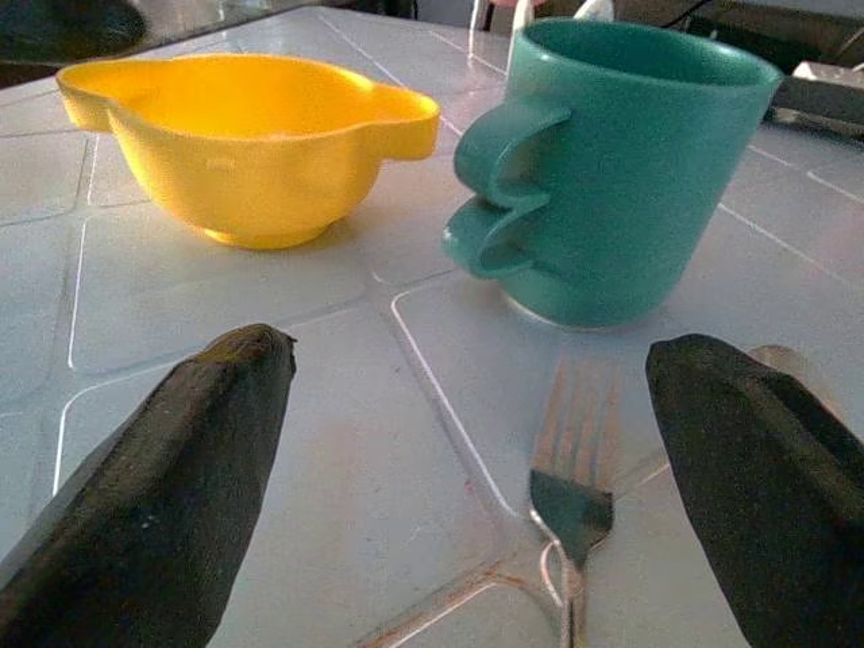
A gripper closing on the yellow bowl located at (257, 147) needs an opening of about 0.11 metres.
